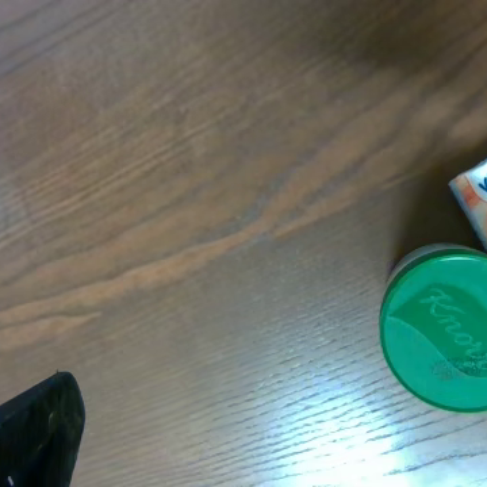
Determine if the green-lidded jar is positioned left of the end effector. True or false?
=> false
What advance is still needed to bring the fingertips level with the green-lidded jar (millimeters)?
=> roughly 76 millimetres
